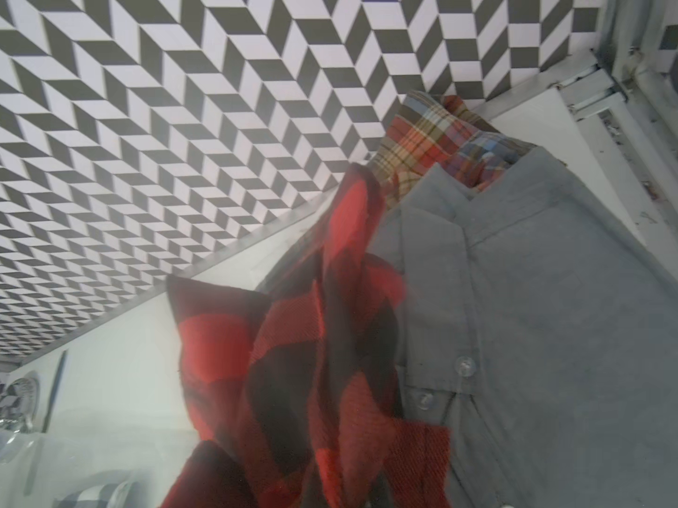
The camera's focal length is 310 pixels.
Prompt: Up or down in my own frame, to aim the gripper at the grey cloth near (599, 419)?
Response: down

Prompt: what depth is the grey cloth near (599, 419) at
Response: 15.4 centimetres

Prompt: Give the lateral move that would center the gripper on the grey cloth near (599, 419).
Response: right 13.7 centimetres

